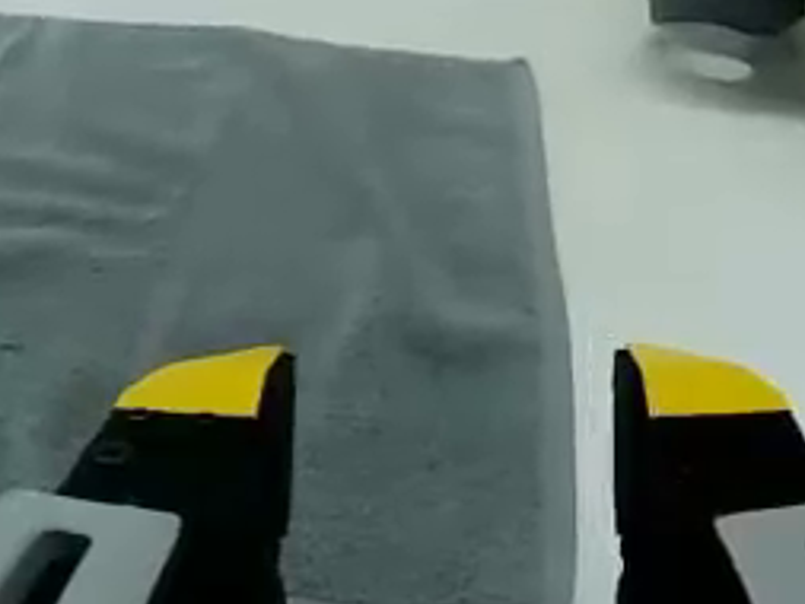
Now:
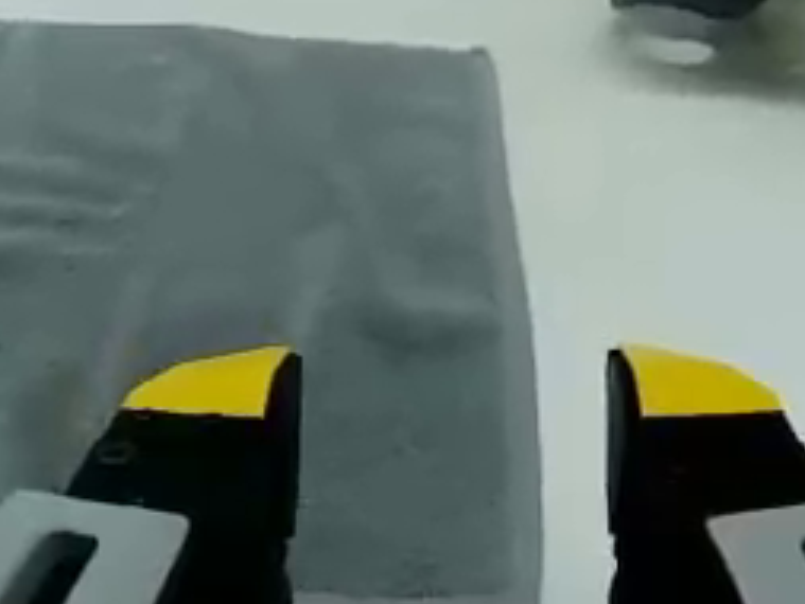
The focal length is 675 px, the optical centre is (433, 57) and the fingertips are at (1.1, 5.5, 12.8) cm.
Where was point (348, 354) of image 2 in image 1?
[385, 366]
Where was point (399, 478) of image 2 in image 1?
[431, 491]
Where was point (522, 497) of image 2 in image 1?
[556, 513]
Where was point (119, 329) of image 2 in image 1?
[150, 334]
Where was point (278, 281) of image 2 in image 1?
[315, 290]
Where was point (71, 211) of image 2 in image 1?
[101, 212]
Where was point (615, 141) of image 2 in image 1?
[652, 155]
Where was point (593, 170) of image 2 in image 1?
[631, 184]
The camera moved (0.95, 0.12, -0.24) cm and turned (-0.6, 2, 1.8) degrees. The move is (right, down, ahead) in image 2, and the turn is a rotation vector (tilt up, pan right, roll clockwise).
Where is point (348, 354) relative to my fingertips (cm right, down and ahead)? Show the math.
Same point in image 1: (385, 366)
Lens distortion: too large to triangulate
Depth ≈ 24.7 cm
Right of the camera ≈ -3.4 cm
Down from the camera ≈ 11.8 cm
From the fingertips = (right, down, depth) - fingertips = (-3.4, 11.8, 24.7) - (1.1, 5.5, 12.8) = (-4.5, 6.3, 11.9) cm
Between the fingers? no
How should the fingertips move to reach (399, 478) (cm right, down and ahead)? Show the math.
Same point in image 1: (431, 491)
Lens distortion: too large to triangulate
Depth ≈ 20.3 cm
Right of the camera ≈ -1.2 cm
Down from the camera ≈ 14.8 cm
From the fingertips = (right, down, depth) - fingertips = (-1.2, 14.8, 20.3) - (1.1, 5.5, 12.8) = (-2.3, 9.3, 7.5) cm
Between the fingers? no
